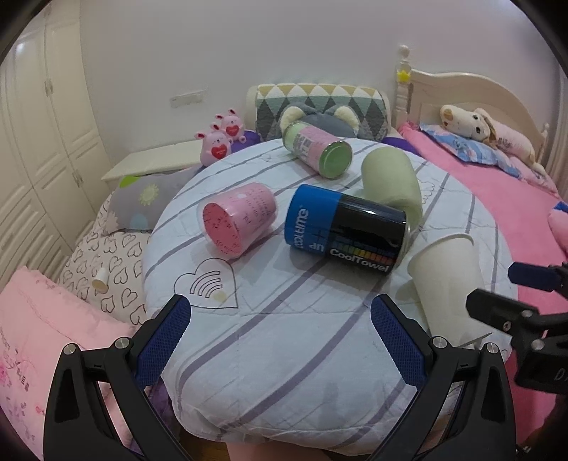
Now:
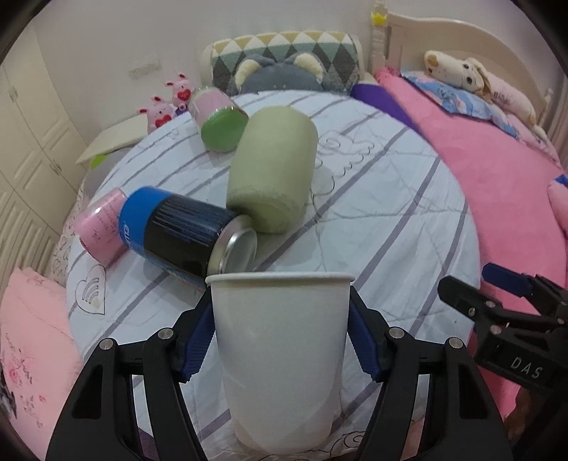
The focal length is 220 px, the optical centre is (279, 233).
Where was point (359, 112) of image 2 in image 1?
[414, 160]
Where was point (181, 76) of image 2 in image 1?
[231, 112]
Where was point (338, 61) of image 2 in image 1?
[370, 115]
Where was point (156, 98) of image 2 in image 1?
[215, 126]
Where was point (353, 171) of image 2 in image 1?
[429, 201]
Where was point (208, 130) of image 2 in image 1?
[326, 156]
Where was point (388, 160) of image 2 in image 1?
[446, 195]
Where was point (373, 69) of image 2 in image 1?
[396, 124]
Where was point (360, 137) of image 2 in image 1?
[423, 179]
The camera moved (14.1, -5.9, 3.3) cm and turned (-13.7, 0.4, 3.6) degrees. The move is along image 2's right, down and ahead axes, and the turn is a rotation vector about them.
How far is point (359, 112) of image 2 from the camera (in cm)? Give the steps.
In image 1: (414, 160)
Lens distortion: too large to triangulate
Depth by eye ~ 29.7 cm
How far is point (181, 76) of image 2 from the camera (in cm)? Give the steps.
In image 1: (231, 112)
Lens distortion: too large to triangulate
Depth by eye ~ 63.7 cm
